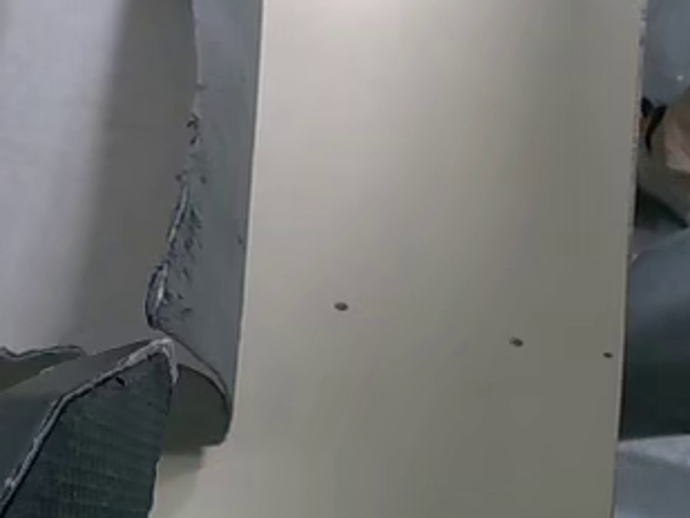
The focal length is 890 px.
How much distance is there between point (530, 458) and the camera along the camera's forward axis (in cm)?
16.6

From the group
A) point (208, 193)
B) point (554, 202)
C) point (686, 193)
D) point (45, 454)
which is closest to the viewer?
point (45, 454)

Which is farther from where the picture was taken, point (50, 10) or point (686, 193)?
point (686, 193)

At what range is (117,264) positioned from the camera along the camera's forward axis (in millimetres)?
184

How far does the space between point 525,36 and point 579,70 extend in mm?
18

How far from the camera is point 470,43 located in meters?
0.238

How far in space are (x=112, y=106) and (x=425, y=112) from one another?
0.075 m

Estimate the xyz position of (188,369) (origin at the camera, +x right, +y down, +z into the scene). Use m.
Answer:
(-0.025, 0.018, 0.143)

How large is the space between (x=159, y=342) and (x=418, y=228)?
0.104 meters

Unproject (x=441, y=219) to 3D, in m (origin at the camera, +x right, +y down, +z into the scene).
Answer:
(0.022, -0.009, 0.200)

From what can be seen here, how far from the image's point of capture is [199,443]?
16.2cm

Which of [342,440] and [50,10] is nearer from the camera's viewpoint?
[342,440]

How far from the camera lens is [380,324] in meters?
0.182

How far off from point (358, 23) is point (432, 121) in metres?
0.039

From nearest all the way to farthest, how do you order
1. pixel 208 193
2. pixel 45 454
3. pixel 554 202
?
pixel 45 454
pixel 208 193
pixel 554 202

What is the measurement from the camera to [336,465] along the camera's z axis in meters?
0.163

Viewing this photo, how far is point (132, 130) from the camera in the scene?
20.7cm

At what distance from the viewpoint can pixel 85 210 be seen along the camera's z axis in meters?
0.193

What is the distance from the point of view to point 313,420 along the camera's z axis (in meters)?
0.168

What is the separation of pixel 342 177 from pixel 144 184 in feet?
0.145

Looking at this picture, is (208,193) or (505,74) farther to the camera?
(505,74)

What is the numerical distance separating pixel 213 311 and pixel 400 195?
0.069 meters

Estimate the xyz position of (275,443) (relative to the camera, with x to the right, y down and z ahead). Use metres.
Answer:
(-0.013, 0.034, 0.164)
